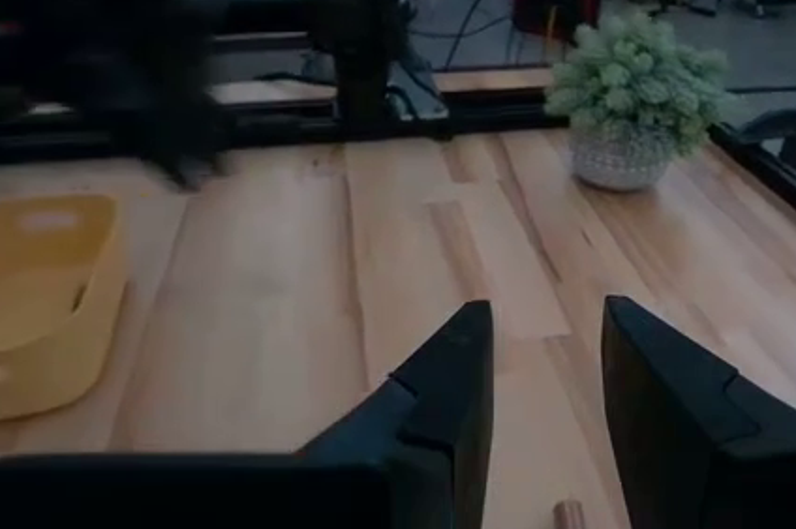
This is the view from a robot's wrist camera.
Aligning with the Duracell battery. Lateral correction? Vertical correction, in cm? Write numbers in words.
three centimetres right and seventeen centimetres down
The Duracell battery: how far in front of the fingers, along the direction the hand points, in cm? Write numbers in words.
thirteen centimetres
